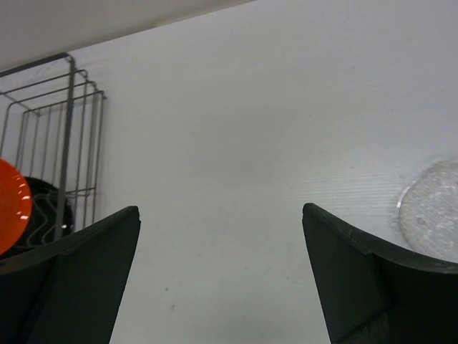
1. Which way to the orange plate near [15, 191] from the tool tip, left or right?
left
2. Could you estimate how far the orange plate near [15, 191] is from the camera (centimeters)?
42.1
